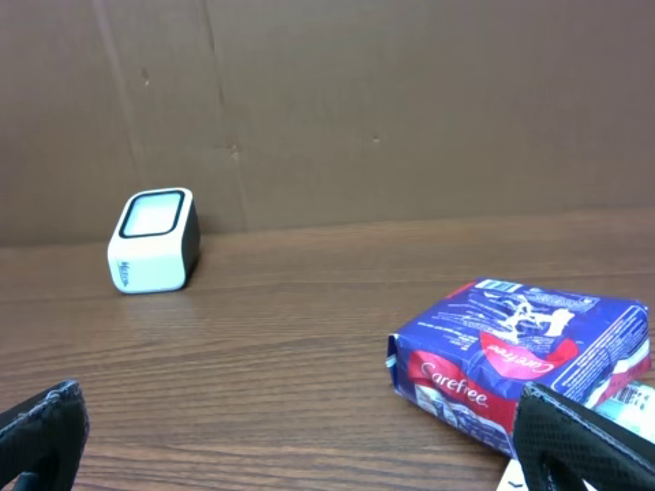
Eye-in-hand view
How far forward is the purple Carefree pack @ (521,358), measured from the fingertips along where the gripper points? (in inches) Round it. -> 5 in.
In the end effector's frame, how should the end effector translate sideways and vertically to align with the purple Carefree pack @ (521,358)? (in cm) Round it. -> The gripper should go 13 cm right and 10 cm down.
